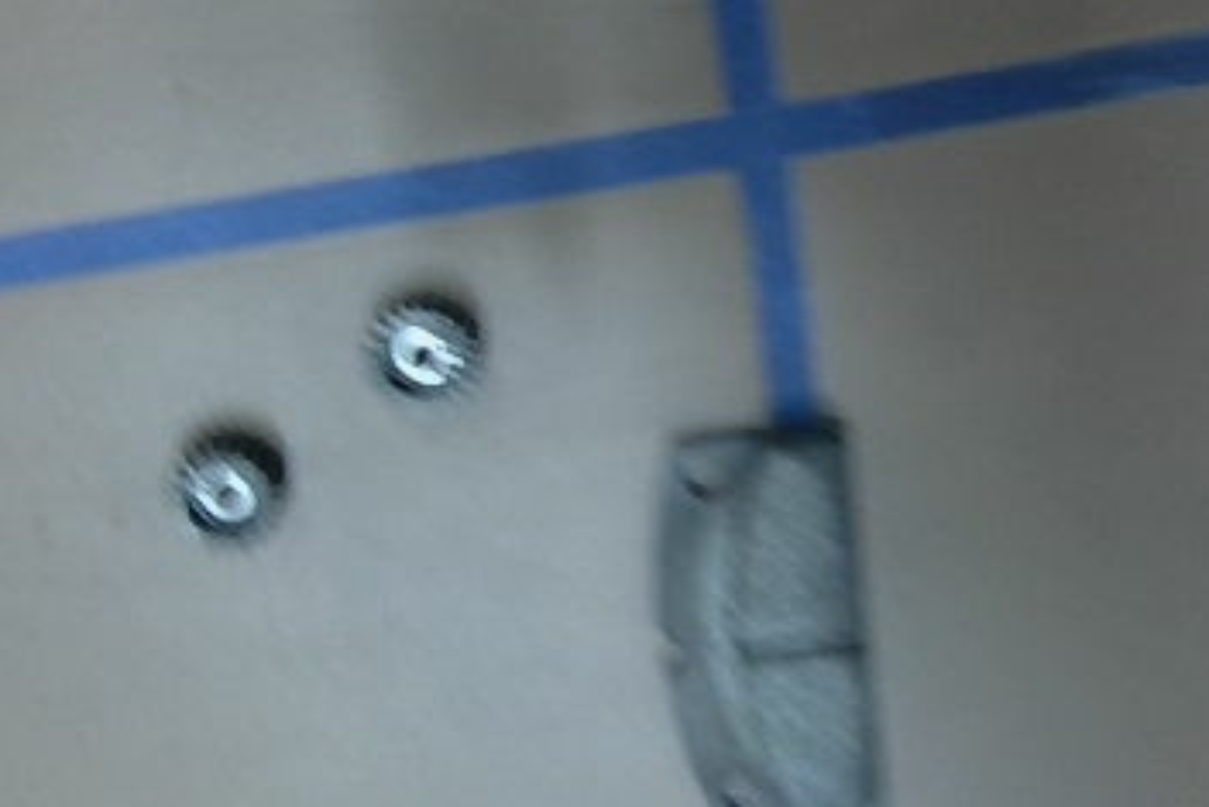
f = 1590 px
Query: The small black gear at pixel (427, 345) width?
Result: Close to 0.8 inches.
